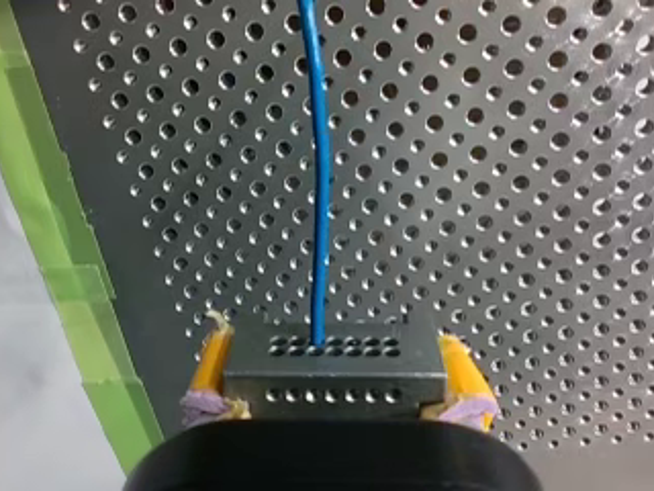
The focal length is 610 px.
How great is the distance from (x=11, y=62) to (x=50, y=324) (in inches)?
6.68

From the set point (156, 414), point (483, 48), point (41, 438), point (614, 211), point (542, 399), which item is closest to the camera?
point (483, 48)

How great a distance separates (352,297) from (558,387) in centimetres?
14.3

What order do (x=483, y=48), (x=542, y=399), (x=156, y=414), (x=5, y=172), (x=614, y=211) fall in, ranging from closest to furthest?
(x=483, y=48) → (x=614, y=211) → (x=5, y=172) → (x=542, y=399) → (x=156, y=414)

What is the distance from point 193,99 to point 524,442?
30.3 centimetres

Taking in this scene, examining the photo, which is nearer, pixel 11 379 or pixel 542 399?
pixel 542 399

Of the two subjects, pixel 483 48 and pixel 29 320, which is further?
pixel 29 320

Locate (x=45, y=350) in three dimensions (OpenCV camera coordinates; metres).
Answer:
(-0.191, 0.072, 0.419)

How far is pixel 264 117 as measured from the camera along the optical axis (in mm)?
324

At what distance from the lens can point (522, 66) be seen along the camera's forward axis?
0.987 feet

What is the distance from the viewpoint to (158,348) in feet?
1.33

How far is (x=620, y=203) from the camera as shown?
0.33 meters

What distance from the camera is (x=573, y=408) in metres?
0.40

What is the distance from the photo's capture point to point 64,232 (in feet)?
1.21

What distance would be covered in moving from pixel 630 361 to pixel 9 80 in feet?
1.27

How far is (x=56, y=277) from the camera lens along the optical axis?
38.7cm

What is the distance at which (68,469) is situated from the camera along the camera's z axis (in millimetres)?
477

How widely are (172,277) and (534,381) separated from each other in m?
0.24

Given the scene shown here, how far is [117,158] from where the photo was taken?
0.34 meters

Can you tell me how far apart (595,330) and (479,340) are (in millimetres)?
68

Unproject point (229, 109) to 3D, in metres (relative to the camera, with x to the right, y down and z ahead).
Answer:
(-0.051, -0.071, 0.324)

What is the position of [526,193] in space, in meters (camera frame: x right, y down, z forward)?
(0.106, -0.028, 0.329)

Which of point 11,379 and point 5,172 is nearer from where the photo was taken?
point 5,172
